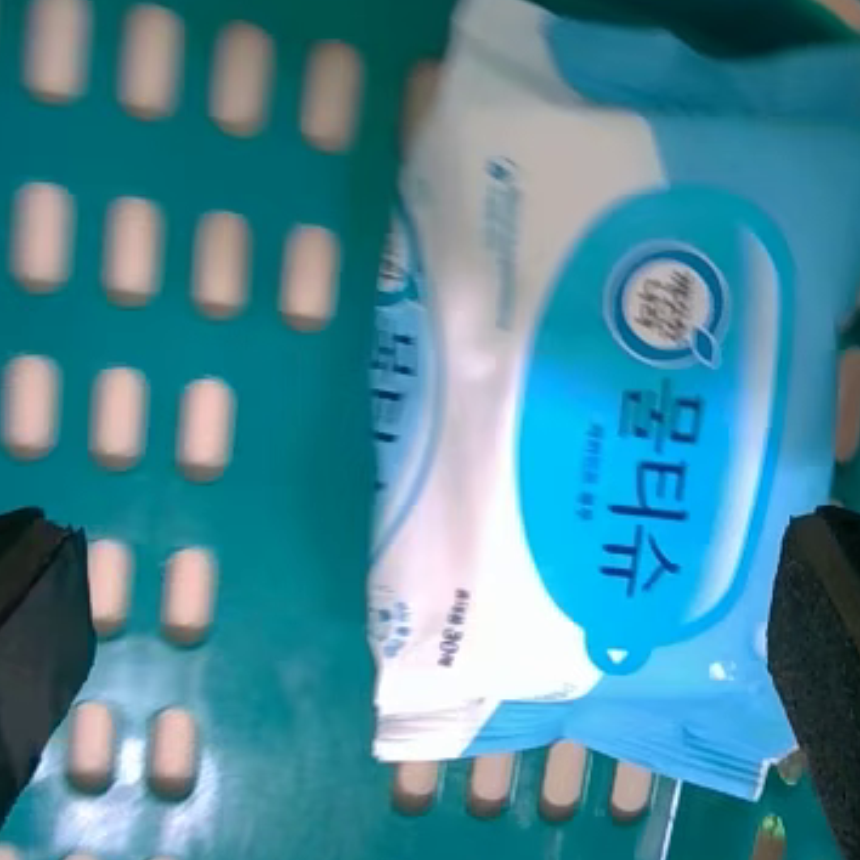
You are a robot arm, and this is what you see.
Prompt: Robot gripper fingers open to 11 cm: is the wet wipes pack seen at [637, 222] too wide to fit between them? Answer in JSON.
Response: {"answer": false}

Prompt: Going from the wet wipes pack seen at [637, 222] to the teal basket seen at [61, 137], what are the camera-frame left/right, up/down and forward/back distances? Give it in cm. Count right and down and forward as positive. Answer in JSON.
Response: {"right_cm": -10.9, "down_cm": -2.3, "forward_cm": 2.6}

